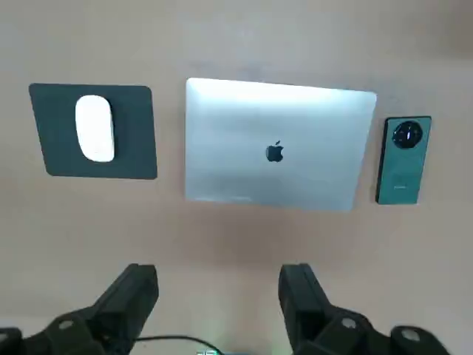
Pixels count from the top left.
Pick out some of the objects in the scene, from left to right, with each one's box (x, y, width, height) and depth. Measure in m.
dark mouse pad: [30, 84, 127, 95]; 0.485 m
white computer mouse: [75, 95, 40, 68]; 0.478 m
silver laptop: [186, 78, 190, 133]; 0.489 m
green smartphone: [376, 116, 56, 89]; 0.480 m

